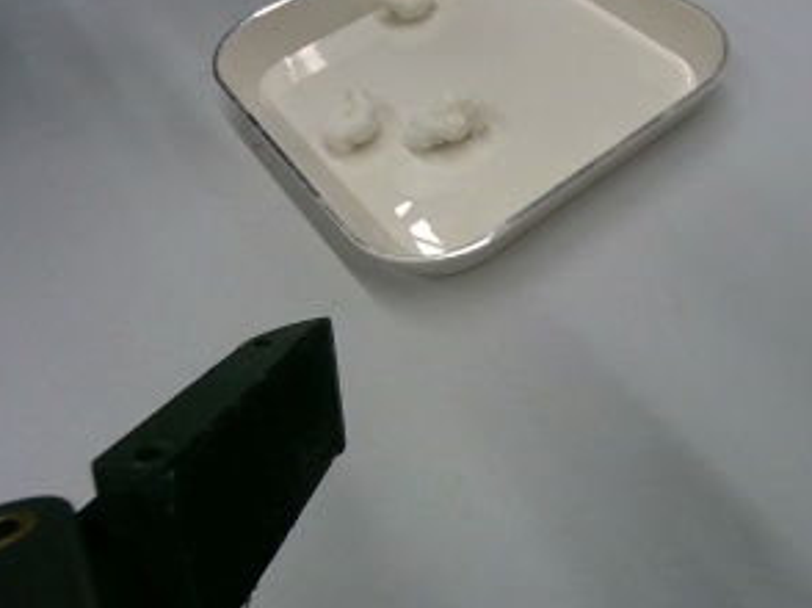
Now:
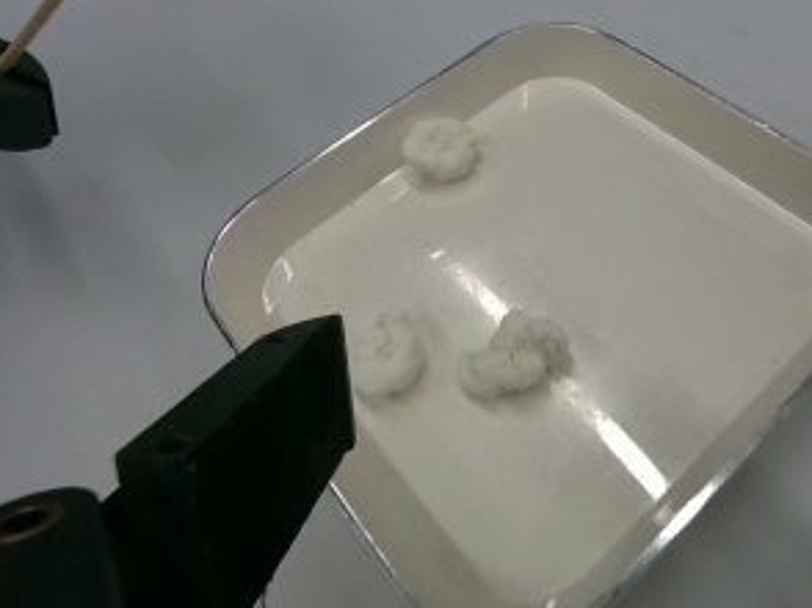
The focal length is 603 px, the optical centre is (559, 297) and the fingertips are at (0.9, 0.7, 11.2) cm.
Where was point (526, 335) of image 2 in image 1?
[454, 103]
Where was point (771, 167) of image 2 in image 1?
[647, 12]
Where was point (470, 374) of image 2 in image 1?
[412, 127]
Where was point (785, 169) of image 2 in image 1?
[657, 12]
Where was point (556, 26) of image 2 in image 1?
out of view
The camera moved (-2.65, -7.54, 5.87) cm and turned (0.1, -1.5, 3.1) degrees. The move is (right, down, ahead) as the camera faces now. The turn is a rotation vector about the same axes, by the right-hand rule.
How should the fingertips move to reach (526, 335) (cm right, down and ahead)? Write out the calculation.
In image 1: (454, 103)
Lens distortion: small
Without the rotation = (454, 103) rotated by (-0.1, 1.5, -3.1) degrees = (460, 111)
Disparity in y = 111 - 335 = -224 px
Pixels from centre = 111 - 297 = -186 px
Depth = (focal length * move down - pixels from centre * move ahead) / disparity = (603 * (-7.54) - (-186) * 5.87) / (-224) = (-4546.62 - (-1091.82)) / (-224) = -3454.8 / (-224) = 15.4 cm
Right of the camera = (x - centre x) * depth / focal length = (526 - 559) * 15.4 / 603 = -0.8 cm
Down from the camera = (y - centre y) * depth / focal length = (335 - 297) * 15.4 / 603 = 1.0 cm
From the fingertips = (right, down, depth) - fingertips = (-0.8, 1.0, 15.4) - (0.9, 0.7, 11.2) = (-1.7, 0.3, 4.2) cm
If I closed now, would that point be between the fingertips? no
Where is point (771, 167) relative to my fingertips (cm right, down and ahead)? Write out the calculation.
In image 1: (647, 12)
Lens distortion: small
Without the rotation = (647, 12) rotated by (-0.1, 1.5, -3.1) degrees = (648, 7)
Disparity in y = 7 - 167 = -160 px
Pixels from centre = 7 - 297 = -290 px
Depth = (focal length * move down - pixels from centre * move ahead) / disparity = (603 * (-7.54) - (-290) * 5.87) / (-160) = (-4546.62 - (-1702.3)) / (-160) = -2844.32 / (-160) = 17.8 cm
Right of the camera = (x - centre x) * depth / focal length = (771 - 559) * 17.8 / 603 = 6.3 cm
Down from the camera = (y - centre y) * depth / focal length = (167 - 297) * 17.8 / 603 = -3.8 cm
From the fingertips = (right, down, depth) - fingertips = (6.3, -3.8, 17.8) - (0.9, 0.7, 11.2) = (5.4, -4.5, 6.6) cm
If I closed now, would that point be between the fingertips? no
